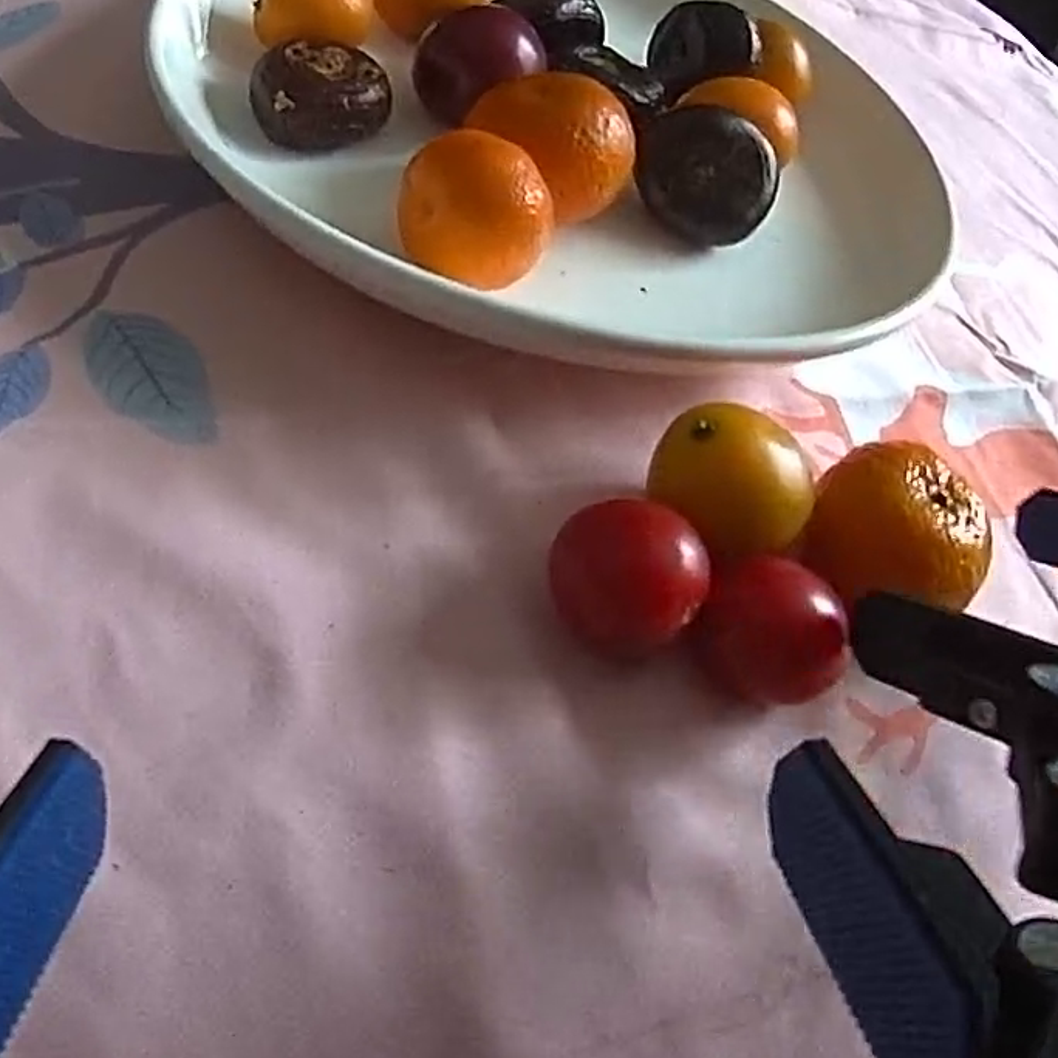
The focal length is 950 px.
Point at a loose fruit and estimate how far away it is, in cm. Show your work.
Position in the image: (744, 515)
Edges: (671, 422), (799, 535)
Size in pixels = √((799 - 671)² + (535 - 422)²) = 171 px
Actual size ≈ 3.6 cm
Depth = focal length × actual size / size in pixels = 950 × 3.6 / 171 = 20.0 cm
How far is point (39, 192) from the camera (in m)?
0.24
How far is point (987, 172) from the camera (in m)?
0.34
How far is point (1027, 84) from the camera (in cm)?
41.4
